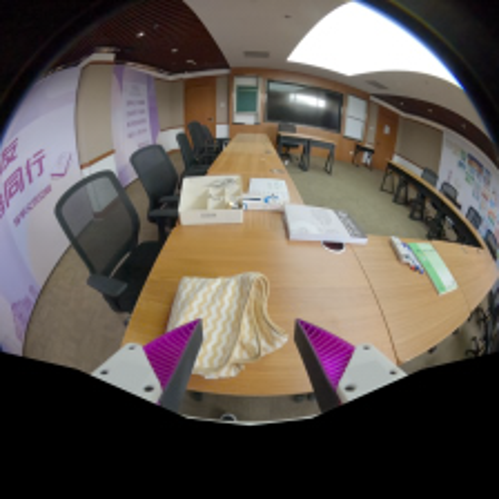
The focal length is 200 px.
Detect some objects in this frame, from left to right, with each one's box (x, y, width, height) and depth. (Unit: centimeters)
- black office chair: [53, 172, 110, 142], 71.9 cm
- black office chair: [129, 145, 49, 96], 121.9 cm
- yellow striped cloth: [167, 272, 120, 107], 30.7 cm
- black office chair: [176, 134, 33, 51], 168.6 cm
- white storage box: [178, 176, 65, 49], 67.8 cm
- wooden door: [185, 78, 31, 58], 399.4 cm
- black office chair: [187, 120, 31, 45], 224.1 cm
- black office chair: [200, 125, 29, 29], 230.4 cm
- large black television: [267, 80, 76, 54], 414.9 cm
- black office chair: [278, 123, 21, 37], 402.4 cm
- thick white book: [285, 203, 83, 42], 63.9 cm
- wooden door: [372, 107, 27, 62], 408.3 cm

